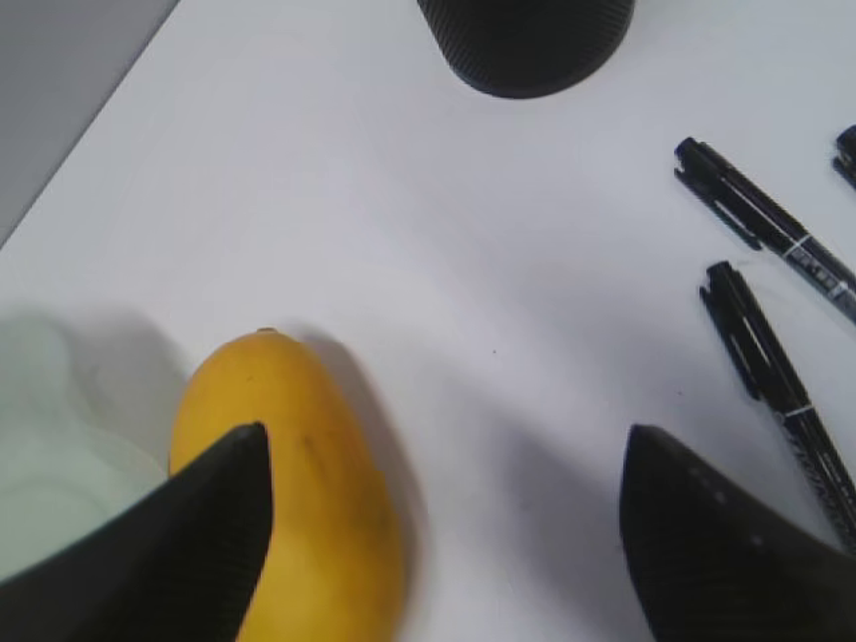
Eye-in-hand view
Hey, can you tell whether the smooth yellow-orange mango @ (x=331, y=585) is left or right of the gripper in this picture? -> Left
From the camera's view, to reach the smooth yellow-orange mango @ (x=331, y=585), which way must the pen @ (x=744, y=207) travel horizontally? -> Left
Tell me whether the smooth yellow-orange mango @ (x=331, y=585) needs to go down or up in the image to reach the pen @ (x=744, y=207). -> Up
